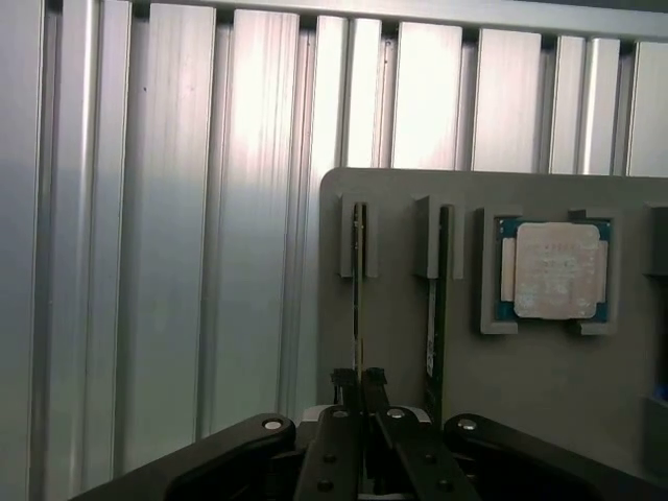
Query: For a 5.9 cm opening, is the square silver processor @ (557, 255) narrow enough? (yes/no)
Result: yes
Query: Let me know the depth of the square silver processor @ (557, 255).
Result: 18.2 cm
